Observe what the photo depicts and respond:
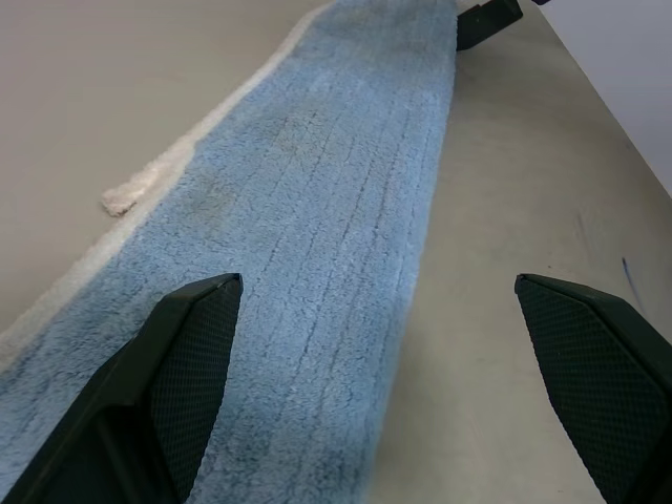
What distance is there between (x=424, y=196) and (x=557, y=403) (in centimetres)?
10.7

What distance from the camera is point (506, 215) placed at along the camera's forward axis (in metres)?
0.181

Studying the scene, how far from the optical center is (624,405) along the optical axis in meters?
0.064

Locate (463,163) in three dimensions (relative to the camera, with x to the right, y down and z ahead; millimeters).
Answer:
(61, -43, 196)

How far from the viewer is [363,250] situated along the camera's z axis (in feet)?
0.485

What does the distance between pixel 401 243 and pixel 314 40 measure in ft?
0.519

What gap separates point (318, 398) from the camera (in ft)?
0.362

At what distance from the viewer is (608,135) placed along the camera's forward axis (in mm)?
235

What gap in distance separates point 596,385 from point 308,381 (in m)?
0.068

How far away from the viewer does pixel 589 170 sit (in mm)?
212

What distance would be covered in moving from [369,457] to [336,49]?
0.719 ft

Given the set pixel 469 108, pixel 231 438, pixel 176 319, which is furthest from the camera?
pixel 469 108

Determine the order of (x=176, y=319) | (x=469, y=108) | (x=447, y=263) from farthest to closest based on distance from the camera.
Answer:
1. (x=469, y=108)
2. (x=447, y=263)
3. (x=176, y=319)

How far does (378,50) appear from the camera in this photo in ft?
0.813

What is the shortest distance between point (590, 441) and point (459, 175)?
137mm

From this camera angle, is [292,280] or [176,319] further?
[292,280]

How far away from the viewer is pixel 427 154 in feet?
0.635

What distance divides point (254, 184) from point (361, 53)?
13.5cm

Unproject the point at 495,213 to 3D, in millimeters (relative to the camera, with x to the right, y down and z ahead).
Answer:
(69, -17, 180)

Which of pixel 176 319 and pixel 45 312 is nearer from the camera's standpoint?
pixel 176 319

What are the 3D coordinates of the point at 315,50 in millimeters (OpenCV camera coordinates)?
(-12, -117, 238)

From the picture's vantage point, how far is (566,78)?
0.270 m

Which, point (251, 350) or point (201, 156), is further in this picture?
point (201, 156)
